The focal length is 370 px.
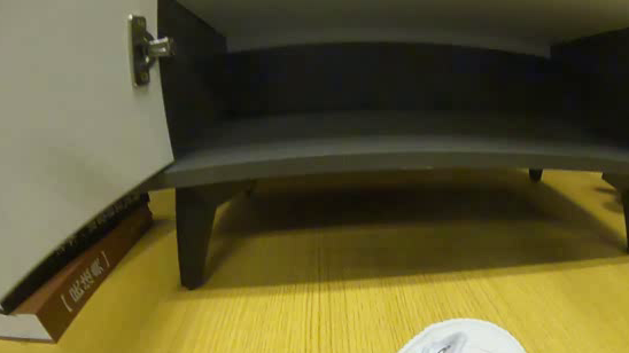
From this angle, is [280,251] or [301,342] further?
[280,251]

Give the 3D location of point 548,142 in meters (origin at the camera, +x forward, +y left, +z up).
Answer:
(0.265, -0.191, 0.044)

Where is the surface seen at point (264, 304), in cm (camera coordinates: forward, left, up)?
(27.2, 4.2, -11.2)

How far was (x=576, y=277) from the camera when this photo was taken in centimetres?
24.7

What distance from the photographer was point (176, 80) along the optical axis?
0.283 m

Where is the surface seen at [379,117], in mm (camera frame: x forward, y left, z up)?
(393, -67, 75)

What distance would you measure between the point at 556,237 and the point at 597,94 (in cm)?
20.9

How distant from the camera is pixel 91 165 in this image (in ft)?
0.558

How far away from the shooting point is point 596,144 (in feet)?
0.882

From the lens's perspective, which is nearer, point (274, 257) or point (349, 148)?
point (349, 148)

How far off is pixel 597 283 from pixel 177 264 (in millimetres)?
404

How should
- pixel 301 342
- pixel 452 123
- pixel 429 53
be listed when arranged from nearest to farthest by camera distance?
pixel 301 342
pixel 452 123
pixel 429 53

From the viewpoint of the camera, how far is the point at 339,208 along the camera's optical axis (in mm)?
439

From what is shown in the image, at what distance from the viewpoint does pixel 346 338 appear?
22.3 cm

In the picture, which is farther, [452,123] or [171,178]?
[452,123]

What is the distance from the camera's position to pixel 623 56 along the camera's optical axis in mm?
274

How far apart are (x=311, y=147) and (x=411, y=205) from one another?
208 mm

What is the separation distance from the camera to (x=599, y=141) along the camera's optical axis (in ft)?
0.930

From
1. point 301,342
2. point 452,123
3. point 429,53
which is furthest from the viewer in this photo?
point 429,53

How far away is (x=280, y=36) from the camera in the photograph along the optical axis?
45.1cm

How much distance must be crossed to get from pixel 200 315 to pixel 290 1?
0.351 m

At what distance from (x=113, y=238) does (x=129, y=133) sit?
22.2 centimetres

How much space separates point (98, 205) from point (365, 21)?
376 mm
